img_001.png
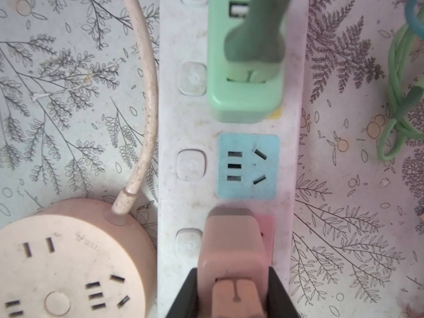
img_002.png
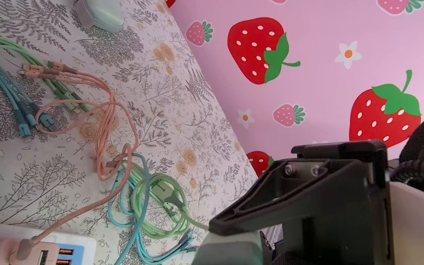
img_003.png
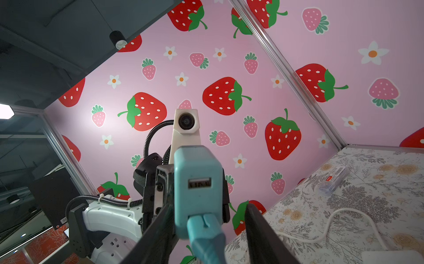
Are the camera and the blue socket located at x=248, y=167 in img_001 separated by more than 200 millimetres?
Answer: no
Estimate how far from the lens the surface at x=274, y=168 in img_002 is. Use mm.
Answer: about 158 millimetres
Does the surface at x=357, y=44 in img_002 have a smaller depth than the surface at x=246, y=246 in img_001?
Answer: no
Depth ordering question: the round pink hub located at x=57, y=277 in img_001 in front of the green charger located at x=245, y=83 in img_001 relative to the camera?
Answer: no
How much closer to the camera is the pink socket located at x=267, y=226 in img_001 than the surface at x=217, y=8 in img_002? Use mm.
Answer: 622 millimetres
